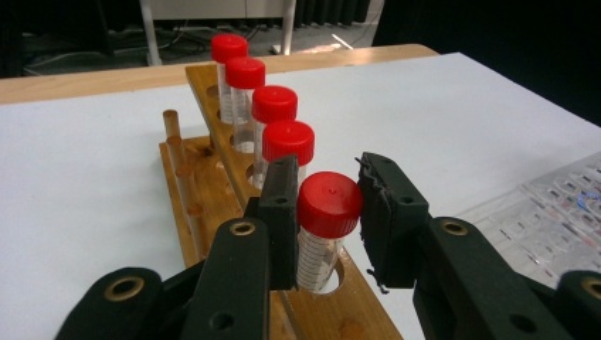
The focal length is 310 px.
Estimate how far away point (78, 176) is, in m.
0.256
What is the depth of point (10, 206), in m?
0.227
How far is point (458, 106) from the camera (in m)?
0.448
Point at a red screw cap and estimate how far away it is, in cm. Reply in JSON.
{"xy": [228, 44], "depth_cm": 17.2}
